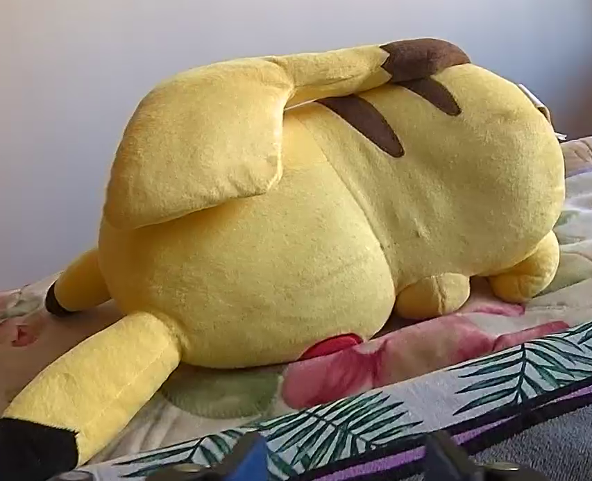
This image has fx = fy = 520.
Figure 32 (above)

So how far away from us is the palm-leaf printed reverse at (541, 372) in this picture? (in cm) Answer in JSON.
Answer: {"result_cm": 26.4}
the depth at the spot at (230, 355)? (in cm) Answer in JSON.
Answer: {"result_cm": 34.0}
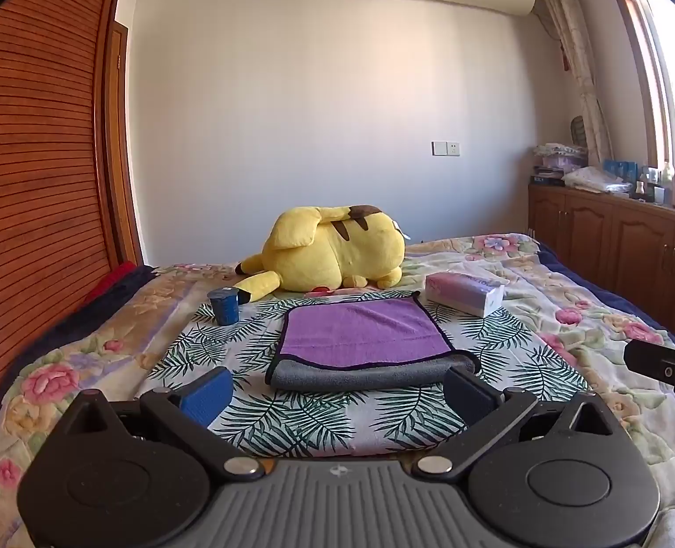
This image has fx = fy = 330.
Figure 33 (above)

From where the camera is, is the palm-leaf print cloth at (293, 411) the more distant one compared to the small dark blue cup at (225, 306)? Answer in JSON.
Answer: {"result": false}
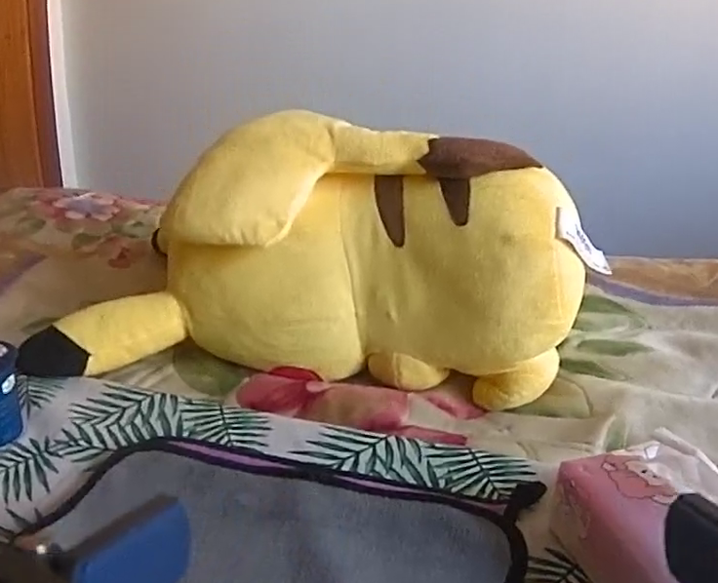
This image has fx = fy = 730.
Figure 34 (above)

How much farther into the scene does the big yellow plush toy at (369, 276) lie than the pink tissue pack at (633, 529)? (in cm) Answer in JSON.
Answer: {"result_cm": 25.1}
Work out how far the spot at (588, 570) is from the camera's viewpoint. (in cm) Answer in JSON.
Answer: {"result_cm": 40.2}
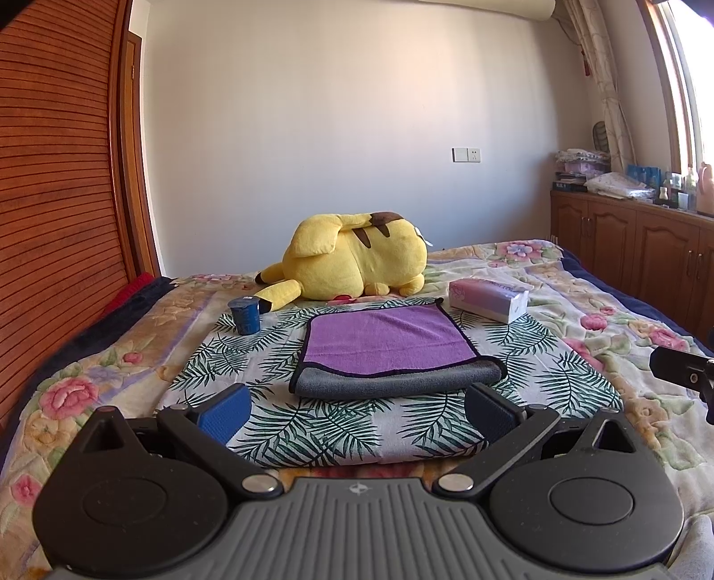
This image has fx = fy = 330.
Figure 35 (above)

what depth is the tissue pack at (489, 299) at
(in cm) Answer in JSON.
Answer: {"result_cm": 63.0}
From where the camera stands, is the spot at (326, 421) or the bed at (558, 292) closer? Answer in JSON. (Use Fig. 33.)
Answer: {"result": "spot at (326, 421)"}
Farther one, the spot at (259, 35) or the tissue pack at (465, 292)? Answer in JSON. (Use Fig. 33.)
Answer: {"result": "spot at (259, 35)"}
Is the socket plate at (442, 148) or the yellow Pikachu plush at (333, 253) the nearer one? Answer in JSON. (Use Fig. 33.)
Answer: {"result": "yellow Pikachu plush"}
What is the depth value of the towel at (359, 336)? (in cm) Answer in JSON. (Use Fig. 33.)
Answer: {"result_cm": 56.7}
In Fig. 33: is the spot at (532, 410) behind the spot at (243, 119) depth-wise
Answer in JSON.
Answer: {"result": false}
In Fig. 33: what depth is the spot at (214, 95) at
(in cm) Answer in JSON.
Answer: {"result_cm": 162.6}
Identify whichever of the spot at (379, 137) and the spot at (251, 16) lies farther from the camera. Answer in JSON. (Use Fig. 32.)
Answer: {"result": "spot at (251, 16)"}
